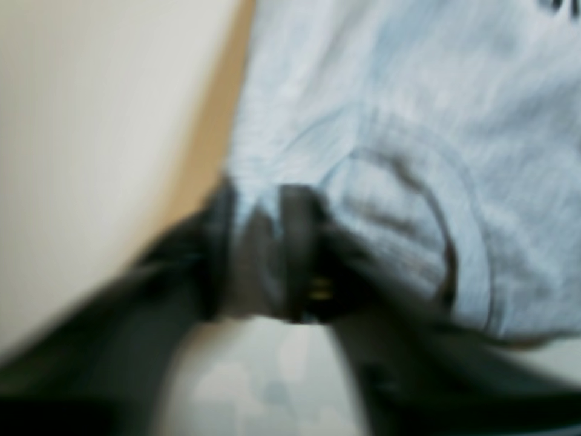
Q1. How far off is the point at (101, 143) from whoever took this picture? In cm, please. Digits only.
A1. 21.5

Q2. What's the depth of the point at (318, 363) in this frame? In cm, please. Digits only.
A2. 21.2

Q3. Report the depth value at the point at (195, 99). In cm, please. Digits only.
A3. 21.6

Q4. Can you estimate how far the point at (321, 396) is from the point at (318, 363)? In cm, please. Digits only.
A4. 2.1

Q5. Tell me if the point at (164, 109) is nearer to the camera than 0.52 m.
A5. Yes

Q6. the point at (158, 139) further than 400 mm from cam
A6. No

